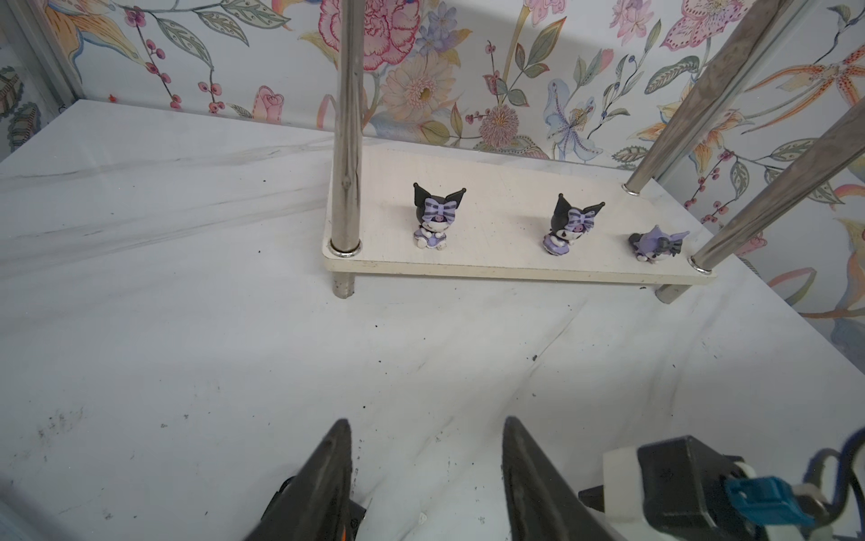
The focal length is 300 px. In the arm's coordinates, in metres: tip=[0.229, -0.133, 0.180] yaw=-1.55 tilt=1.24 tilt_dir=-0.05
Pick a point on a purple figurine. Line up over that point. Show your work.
Purple figurine: pixel (572, 222)
Where the gripper would land: (370, 517)
Gap right in the image ≈ 0.165 m
Gap up in the image ≈ 0.212 m
Image right, in the arm's axes = (cos(yaw), sin(yaw)) = (cos(-1.55), sin(-1.55)) = (0.021, -1.000)
Image up, in the arm's axes = (-sin(yaw), cos(yaw)) = (1.000, 0.021)
Move = gap right × image right + gap up × image up = 0.165 × (0.021, -1.000) + 0.212 × (1.000, 0.021) = (0.215, -0.161) m
New position = tip + move = (0.229, -0.133) + (0.215, -0.161) = (0.444, -0.294) m
Distance to move = √(0.215² + (-0.161)²) = 0.269 m
Lined up already (within 0.02 m)? 0.269 ≥ 0.02, so no
